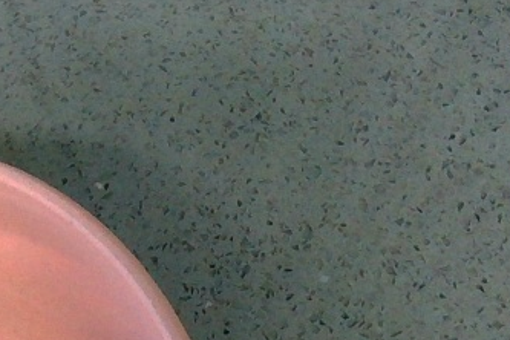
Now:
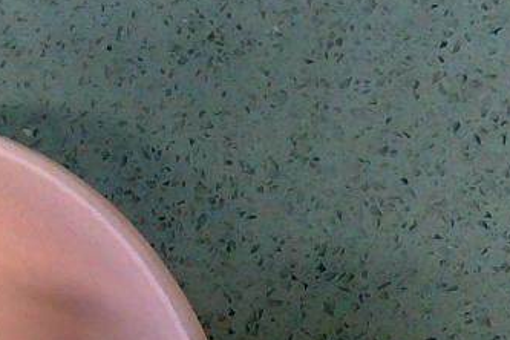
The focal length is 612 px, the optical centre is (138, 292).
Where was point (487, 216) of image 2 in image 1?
[484, 281]
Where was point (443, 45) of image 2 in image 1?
[451, 137]
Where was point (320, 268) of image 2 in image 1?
[344, 316]
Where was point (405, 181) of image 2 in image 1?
[416, 248]
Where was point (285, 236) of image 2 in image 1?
[315, 288]
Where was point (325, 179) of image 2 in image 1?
[350, 243]
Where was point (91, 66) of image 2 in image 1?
[155, 134]
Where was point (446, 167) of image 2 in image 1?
[451, 239]
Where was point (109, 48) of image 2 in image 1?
[172, 119]
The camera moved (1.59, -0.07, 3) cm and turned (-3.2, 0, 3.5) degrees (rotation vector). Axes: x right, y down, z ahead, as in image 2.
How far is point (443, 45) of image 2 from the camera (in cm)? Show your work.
Match in image 1: (451, 137)
Lens distortion: small
Without the rotation = (451, 137) rotated by (3.2, 0, -3.5) degrees = (445, 81)
Disparity in y = 81 - 45 = 36 px
Pixels from centre = 81 - 292 = -211 px
Depth = (focal length · move down - pixels from centre · move ahead) / disparity = (612 · (-0.07) - (-211) · 3) / 36 = (-42.84 - (-633)) / 36 = 590.16 / 36 = 16.4 cm
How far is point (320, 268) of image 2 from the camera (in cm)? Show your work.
Match in image 1: (344, 316)
Lens distortion: small
Without the rotation = (344, 316) rotated by (3.2, 0, -3.5) degrees = (344, 269)
Disparity in x = 344 - 320 = 24 px
Pixels from centre = 344 - 138 = 206 px
Depth = (focal length · move right - pixels from centre · move ahead) / disparity = (612 · 1.59 - 206 · 3) / 24 = (973.08 - 618) / 24 = 355.08 / 24 = 14.8 cm
